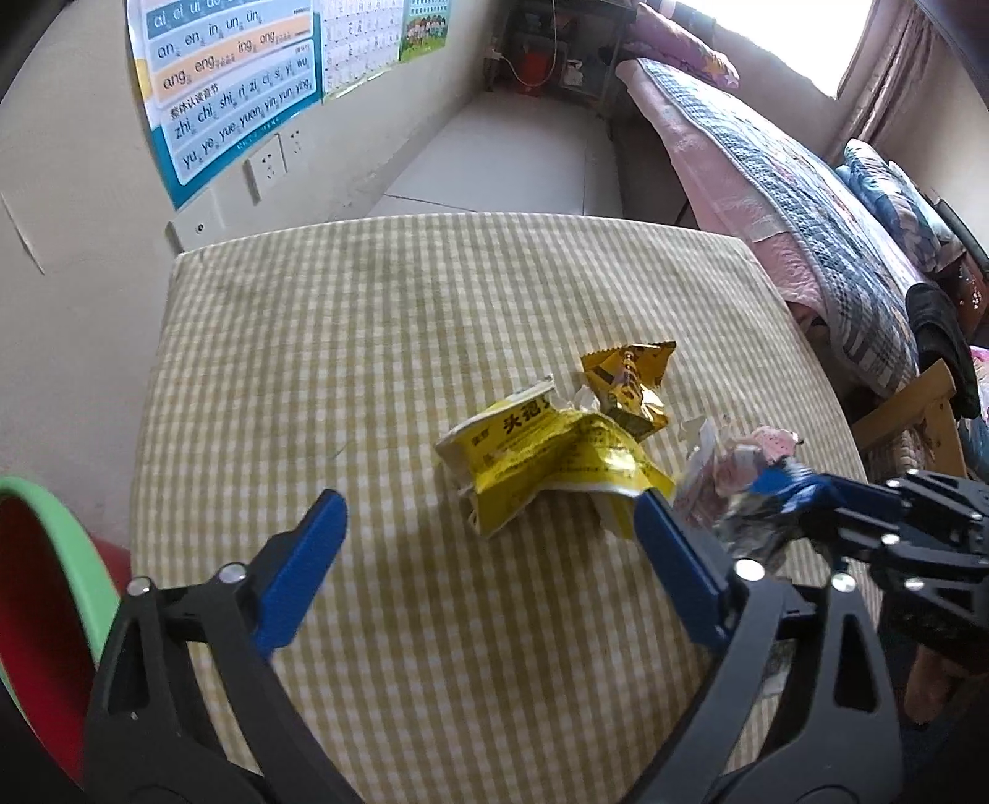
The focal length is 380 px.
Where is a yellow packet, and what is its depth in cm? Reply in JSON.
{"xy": [520, 448], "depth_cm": 14.4}
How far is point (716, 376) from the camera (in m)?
0.23
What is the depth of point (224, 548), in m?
0.13
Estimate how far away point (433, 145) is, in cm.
118.1
